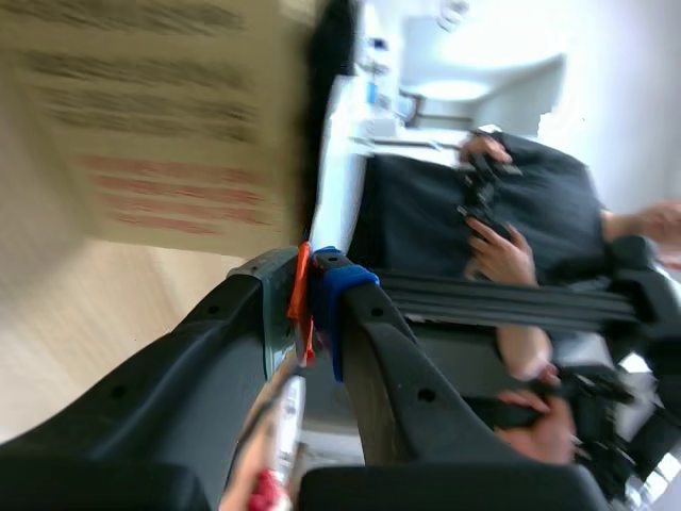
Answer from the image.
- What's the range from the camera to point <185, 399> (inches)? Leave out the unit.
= 2.6
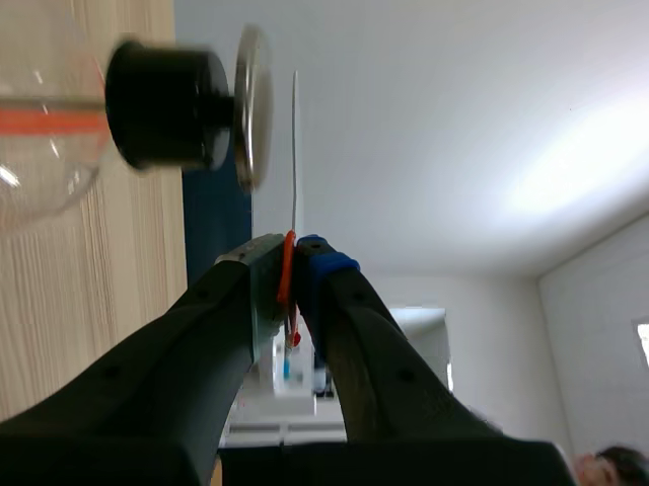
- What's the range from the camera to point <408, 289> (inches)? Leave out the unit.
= 110.5
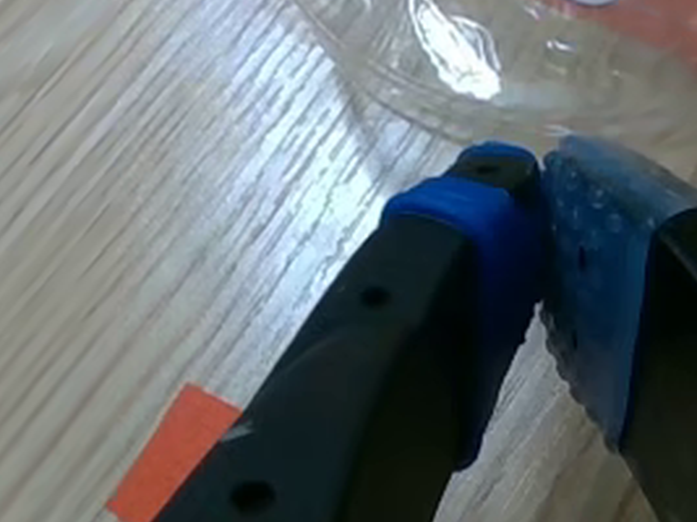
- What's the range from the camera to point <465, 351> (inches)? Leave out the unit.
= 4.1
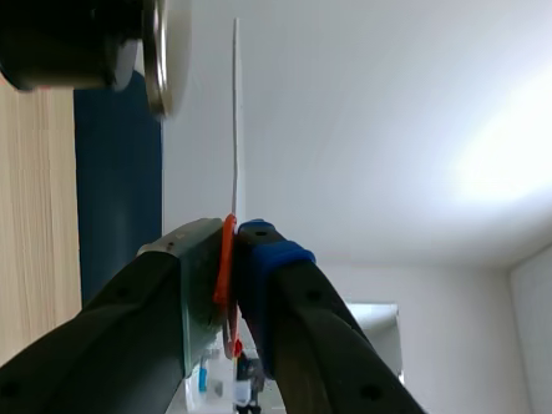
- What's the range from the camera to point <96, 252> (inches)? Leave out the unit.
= 22.3
